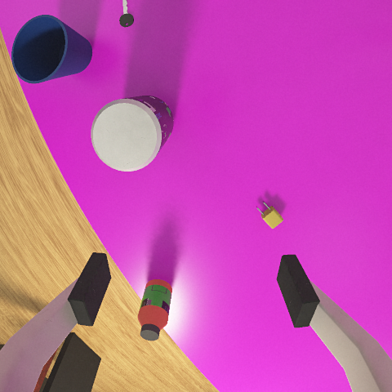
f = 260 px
- tool-frame move to the cup: 8 in to the left, 6 in up, 9 in forward
- left or right from the jaws to the plug: Right
- the key sideways distance from gripper: 4 in to the left
- the bottle in-plane gripper correction: 3 in to the left, 9 in down
- the plug depth along approach from fingertips: 9 in
- forward gap from the gripper tips along the tool axis to the bottle: 7 in
